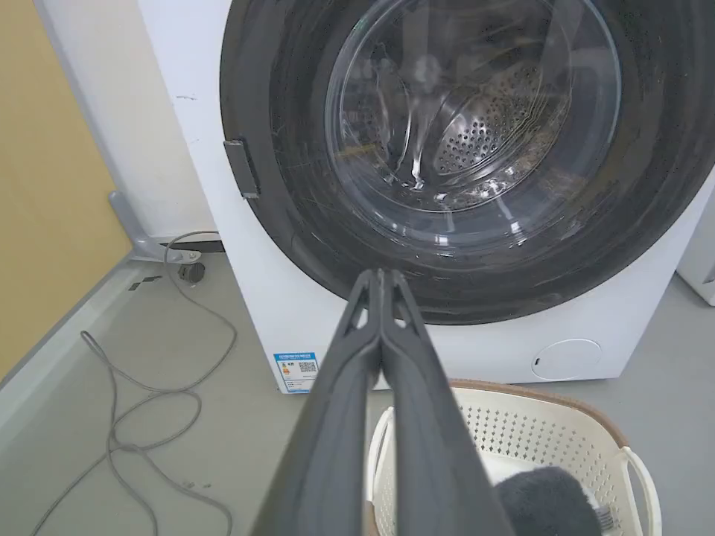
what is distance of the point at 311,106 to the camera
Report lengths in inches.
14.6 inches

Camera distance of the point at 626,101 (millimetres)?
334 millimetres

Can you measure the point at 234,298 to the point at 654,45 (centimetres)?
94.1 centimetres

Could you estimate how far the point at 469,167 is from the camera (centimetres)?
44.1 centimetres

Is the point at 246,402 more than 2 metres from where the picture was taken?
no

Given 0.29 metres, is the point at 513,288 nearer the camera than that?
no

